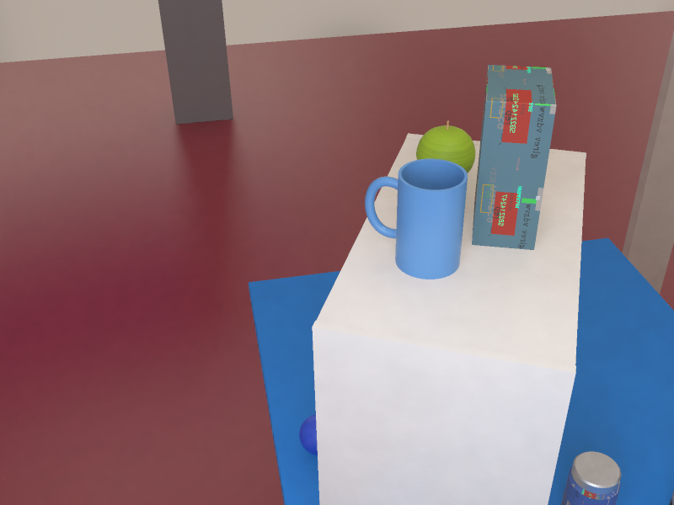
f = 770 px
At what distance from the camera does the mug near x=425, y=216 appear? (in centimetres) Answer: 72.6
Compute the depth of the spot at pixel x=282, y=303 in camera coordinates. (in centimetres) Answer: 134.5
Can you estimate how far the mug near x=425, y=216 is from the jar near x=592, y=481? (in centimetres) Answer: 40.9
